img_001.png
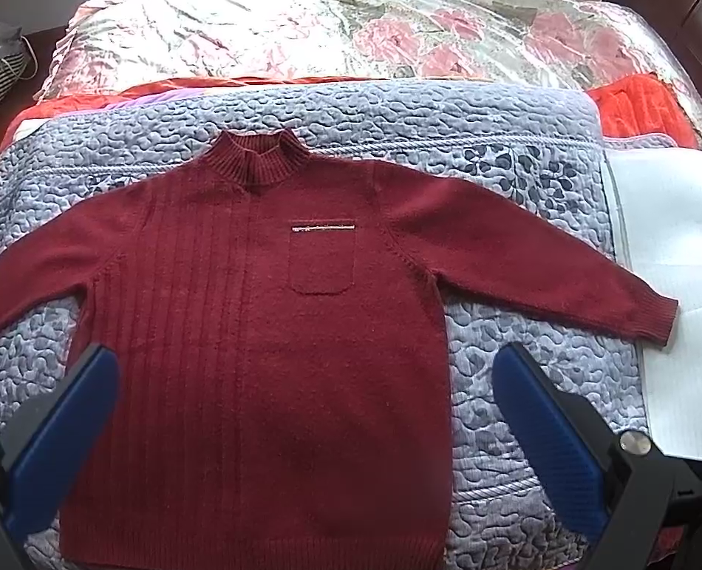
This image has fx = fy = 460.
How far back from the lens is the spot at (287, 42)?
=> Roughly 112.5 cm.
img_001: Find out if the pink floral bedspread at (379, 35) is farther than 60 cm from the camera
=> Yep.
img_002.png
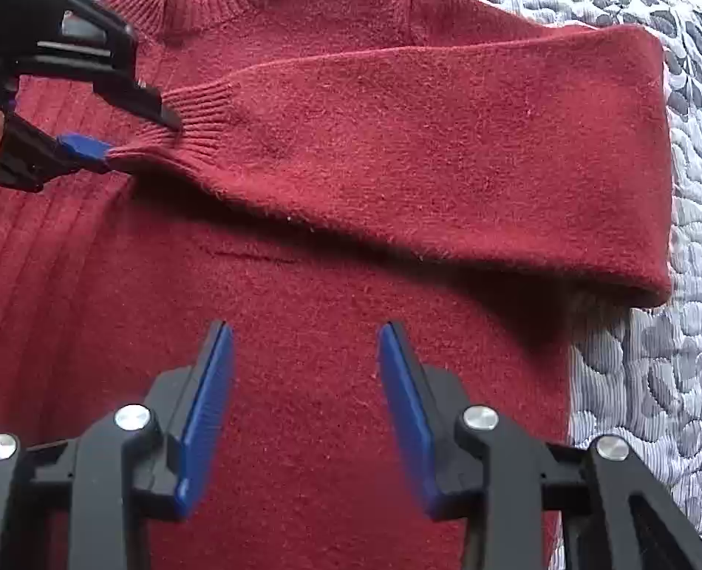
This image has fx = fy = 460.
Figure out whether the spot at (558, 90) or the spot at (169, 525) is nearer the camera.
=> The spot at (169, 525).
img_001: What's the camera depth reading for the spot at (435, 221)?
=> Roughly 60.6 cm.
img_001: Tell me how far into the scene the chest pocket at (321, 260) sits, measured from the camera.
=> Roughly 58.7 cm.
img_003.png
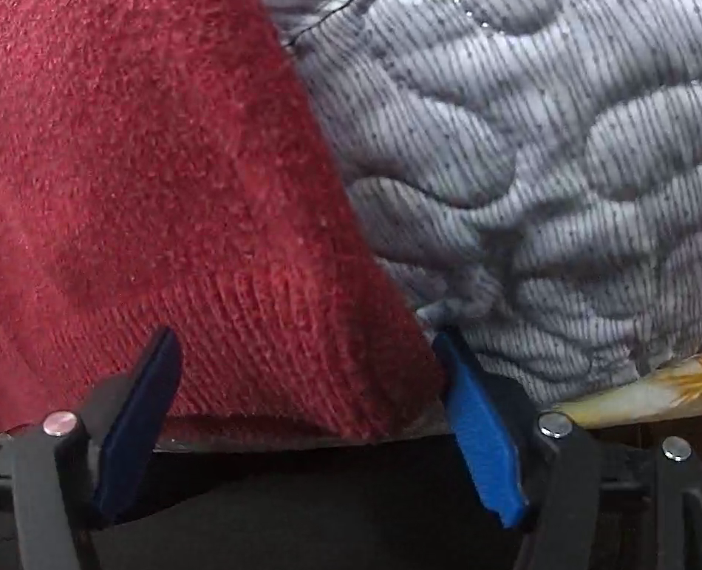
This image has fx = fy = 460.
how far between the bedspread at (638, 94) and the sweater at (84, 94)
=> Roughly 12.4 cm.
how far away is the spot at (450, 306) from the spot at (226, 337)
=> Roughly 5.8 cm.
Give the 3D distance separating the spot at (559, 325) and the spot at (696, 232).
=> Roughly 3.7 cm.
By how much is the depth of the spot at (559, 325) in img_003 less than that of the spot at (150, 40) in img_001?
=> 100.9 cm.
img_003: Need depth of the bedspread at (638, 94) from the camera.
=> Roughly 5.8 cm.
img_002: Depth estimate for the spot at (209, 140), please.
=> Roughly 23.6 cm.
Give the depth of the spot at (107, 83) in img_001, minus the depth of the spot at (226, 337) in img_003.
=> 90.5 cm.
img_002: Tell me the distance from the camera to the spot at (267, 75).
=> Roughly 24.9 cm.
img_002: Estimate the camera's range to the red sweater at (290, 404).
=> Roughly 19.0 cm.
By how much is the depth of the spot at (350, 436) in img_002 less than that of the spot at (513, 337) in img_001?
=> 36.7 cm.
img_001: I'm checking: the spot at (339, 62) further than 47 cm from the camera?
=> Yep.
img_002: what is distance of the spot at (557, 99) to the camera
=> Roughly 20.9 cm.
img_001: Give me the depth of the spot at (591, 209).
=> Roughly 63.3 cm.
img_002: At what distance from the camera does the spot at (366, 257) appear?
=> Roughly 21.2 cm.
